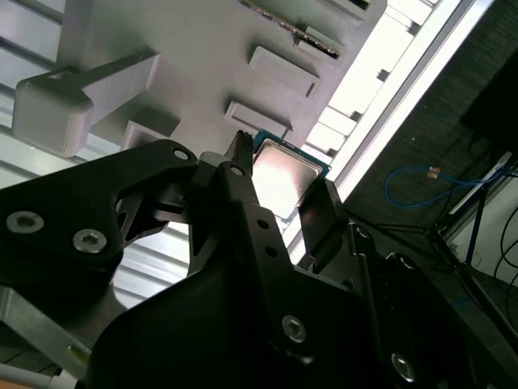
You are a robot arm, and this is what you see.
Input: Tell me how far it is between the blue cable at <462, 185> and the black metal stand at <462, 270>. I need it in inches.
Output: 16 in
